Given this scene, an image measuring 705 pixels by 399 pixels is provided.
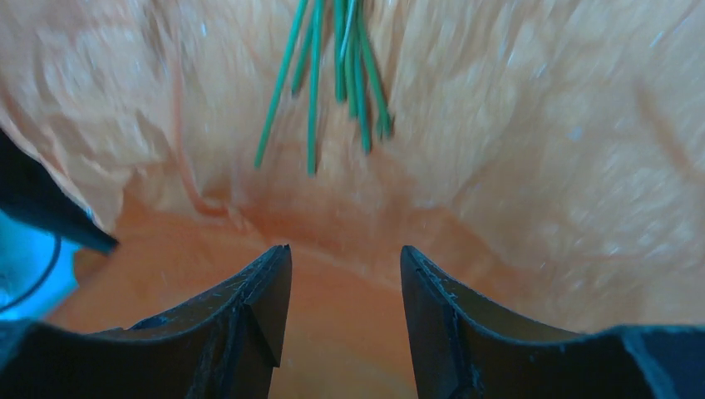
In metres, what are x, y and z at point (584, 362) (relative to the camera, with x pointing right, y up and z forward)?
(0.024, -0.017, 0.037)

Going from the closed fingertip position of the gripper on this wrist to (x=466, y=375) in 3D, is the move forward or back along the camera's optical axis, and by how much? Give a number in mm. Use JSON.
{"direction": "back", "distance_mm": 85}

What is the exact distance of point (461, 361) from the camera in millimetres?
68

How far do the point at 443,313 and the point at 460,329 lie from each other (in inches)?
0.45

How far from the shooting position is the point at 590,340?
3.7cm

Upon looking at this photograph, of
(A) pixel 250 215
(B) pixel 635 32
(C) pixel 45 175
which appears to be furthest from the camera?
(A) pixel 250 215

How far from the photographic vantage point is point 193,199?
0.296 m

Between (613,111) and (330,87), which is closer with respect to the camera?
(613,111)

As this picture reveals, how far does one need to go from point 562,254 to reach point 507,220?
0.094 ft

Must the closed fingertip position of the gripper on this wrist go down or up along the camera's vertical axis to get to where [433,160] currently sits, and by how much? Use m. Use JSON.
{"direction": "up", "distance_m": 0.042}

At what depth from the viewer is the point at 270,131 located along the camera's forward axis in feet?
0.788

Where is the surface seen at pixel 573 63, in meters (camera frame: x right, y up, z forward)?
(0.092, 0.058, 0.149)

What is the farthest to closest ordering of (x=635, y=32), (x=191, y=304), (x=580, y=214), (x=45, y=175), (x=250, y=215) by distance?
(x=250, y=215) → (x=45, y=175) → (x=580, y=214) → (x=635, y=32) → (x=191, y=304)

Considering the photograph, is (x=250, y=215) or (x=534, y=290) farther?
(x=250, y=215)

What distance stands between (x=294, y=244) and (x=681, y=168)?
0.690 feet

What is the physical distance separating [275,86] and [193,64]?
78 mm

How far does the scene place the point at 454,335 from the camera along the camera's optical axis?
72 mm

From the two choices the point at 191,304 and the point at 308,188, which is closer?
the point at 191,304

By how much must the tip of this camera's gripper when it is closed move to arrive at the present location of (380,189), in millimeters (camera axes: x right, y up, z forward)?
(20, 27, 61)

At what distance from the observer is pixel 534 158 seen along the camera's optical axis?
6.48 inches

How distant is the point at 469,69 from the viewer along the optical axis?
17.0cm

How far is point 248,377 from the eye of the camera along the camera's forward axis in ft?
0.286

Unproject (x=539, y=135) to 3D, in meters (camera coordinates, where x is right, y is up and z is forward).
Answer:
(0.084, 0.030, 0.161)

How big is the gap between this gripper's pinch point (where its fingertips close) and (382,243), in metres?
0.073

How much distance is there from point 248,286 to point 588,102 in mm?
152

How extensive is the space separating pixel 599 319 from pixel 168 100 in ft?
1.053

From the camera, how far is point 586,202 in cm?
15.8
